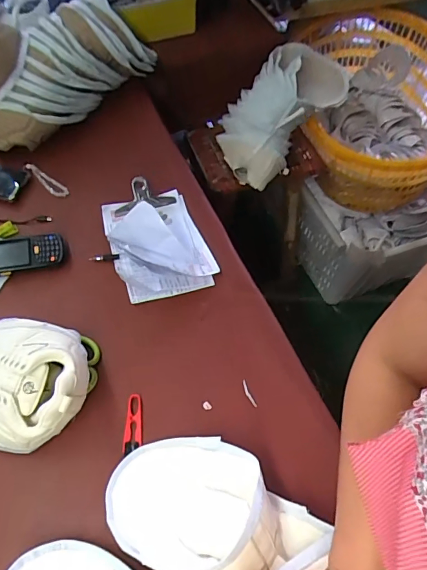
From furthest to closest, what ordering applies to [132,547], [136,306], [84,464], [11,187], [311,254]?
1. [311,254]
2. [11,187]
3. [136,306]
4. [84,464]
5. [132,547]

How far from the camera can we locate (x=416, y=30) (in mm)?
1226

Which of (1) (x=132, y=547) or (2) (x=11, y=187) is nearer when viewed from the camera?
(1) (x=132, y=547)

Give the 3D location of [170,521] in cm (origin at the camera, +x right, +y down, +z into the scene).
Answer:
(-5.2, 29.1, 50.8)

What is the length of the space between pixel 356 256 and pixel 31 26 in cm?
95.1

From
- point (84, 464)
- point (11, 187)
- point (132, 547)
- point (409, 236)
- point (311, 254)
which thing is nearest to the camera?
point (132, 547)

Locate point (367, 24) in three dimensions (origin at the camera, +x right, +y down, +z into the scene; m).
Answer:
(0.435, -0.738, 1.276)

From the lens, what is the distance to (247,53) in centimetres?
113.7

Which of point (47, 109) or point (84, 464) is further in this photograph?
point (47, 109)

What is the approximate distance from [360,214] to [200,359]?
33.91 inches

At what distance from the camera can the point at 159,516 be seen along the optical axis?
0.511m

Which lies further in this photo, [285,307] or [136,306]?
[285,307]

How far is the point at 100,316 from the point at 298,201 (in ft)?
2.549

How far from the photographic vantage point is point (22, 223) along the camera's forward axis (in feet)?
2.544

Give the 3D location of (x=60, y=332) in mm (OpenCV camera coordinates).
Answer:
(-226, 70, 610)

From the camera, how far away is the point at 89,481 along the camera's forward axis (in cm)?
56.2

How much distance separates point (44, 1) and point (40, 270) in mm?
693

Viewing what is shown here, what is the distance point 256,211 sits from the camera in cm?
134.7

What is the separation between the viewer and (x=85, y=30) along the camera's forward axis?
875 mm

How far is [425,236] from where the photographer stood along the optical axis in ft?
4.019

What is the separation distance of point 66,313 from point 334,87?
0.836m

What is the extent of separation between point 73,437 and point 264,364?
0.307 m

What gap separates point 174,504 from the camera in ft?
1.722
